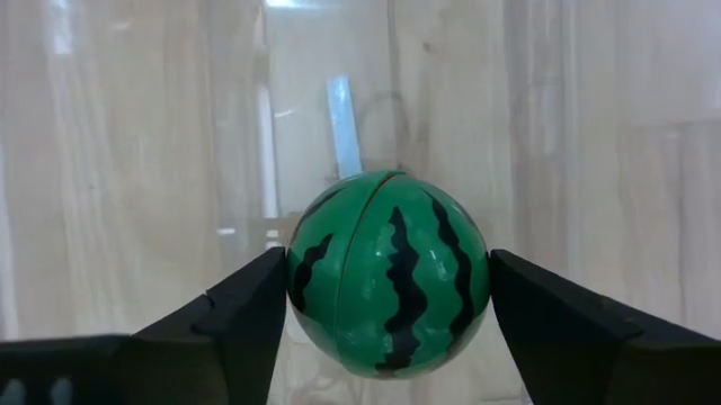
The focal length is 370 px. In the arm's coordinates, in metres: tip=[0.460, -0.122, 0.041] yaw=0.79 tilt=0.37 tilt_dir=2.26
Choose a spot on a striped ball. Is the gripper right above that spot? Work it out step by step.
Striped ball: pixel (388, 270)
Going straight down, the gripper lands at: (397, 269)
Offset right in the image: about -0.005 m
Offset up in the image: about 0.004 m
Image right, in the arm's axes = (cos(yaw), sin(yaw)) = (cos(0.79), sin(0.79)) = (0.704, 0.710)
Image up, in the arm's axes = (-sin(yaw), cos(yaw)) = (-0.710, 0.704)
Move = offset right * image right + offset up * image up = -0.005 * (0.704, 0.710) + 0.004 * (-0.710, 0.704) = (-0.006, -0.001) m
Target = tip + move = (0.460, -0.122) + (-0.006, -0.001) = (0.454, -0.123) m
Distance to move = sqrt((-0.006)^2 + (-0.001)^2) = 0.006 m
Lined up (within 0.02 m)? 0.006 < 0.02, so yes
